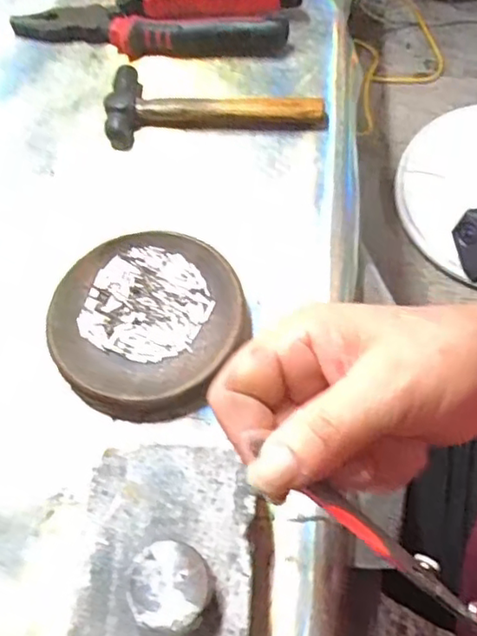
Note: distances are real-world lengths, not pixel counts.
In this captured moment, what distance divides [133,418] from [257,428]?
14.5 centimetres

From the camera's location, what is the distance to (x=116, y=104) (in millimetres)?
444

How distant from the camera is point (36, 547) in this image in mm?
334

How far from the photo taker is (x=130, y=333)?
37.7 centimetres

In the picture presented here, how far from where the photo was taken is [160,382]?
14.07 inches

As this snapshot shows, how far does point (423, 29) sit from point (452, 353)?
1.206 meters

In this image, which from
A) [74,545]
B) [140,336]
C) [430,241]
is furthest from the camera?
[430,241]

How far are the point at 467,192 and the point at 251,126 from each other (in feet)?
2.135

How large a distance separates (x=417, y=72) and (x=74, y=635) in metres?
1.179

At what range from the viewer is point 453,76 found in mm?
1193

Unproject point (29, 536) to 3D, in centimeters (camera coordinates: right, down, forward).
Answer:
(-10.8, 11.3, 33.6)

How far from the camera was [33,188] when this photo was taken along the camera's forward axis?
1.448 ft

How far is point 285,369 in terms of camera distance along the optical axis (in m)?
0.237

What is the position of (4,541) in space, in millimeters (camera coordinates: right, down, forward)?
(-121, 116, 336)

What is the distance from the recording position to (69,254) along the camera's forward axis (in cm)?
42.2

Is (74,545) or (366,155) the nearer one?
(74,545)

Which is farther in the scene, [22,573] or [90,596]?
[22,573]

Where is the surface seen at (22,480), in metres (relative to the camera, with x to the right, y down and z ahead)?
(-0.117, 0.088, 0.350)

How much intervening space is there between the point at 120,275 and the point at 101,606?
188 millimetres

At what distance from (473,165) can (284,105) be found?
68.0cm

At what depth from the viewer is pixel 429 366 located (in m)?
0.218

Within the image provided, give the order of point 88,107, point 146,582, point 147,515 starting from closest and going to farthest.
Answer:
1. point 146,582
2. point 147,515
3. point 88,107

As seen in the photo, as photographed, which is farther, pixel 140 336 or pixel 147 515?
pixel 140 336
